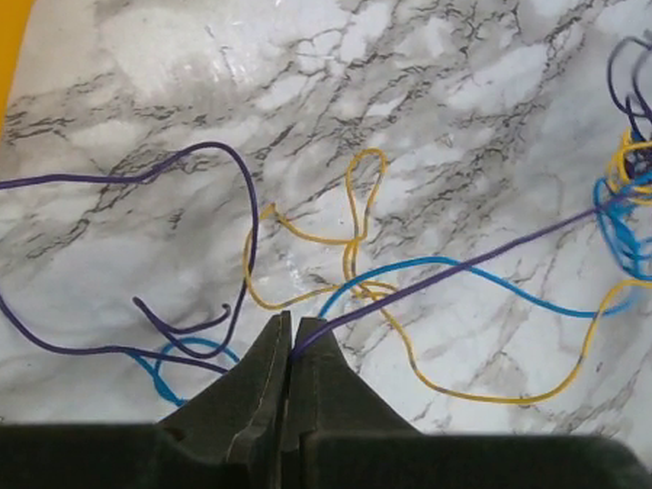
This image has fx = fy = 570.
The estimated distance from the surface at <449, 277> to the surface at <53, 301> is 17.2 centimetres.
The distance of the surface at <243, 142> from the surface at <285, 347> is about 11.3 centimetres.
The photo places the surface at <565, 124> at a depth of 31.0 centimetres.
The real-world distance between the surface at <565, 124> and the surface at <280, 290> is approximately 19.1 centimetres.
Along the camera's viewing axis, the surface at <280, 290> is 22.3 centimetres out.
